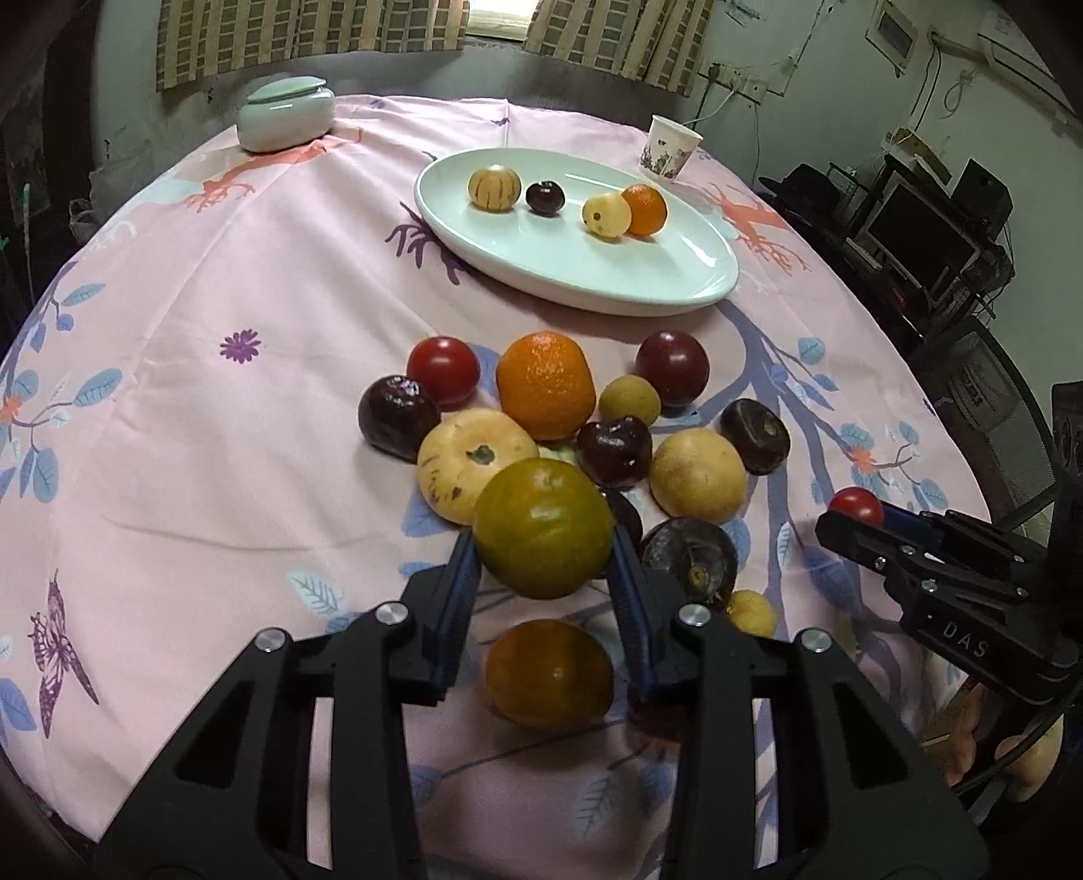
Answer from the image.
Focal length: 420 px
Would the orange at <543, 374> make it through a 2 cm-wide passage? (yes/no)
No.
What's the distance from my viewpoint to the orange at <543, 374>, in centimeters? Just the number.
16
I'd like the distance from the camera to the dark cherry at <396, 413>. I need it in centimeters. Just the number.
15
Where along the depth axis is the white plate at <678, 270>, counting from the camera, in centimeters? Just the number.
30
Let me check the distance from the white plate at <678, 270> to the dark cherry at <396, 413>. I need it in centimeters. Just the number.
26
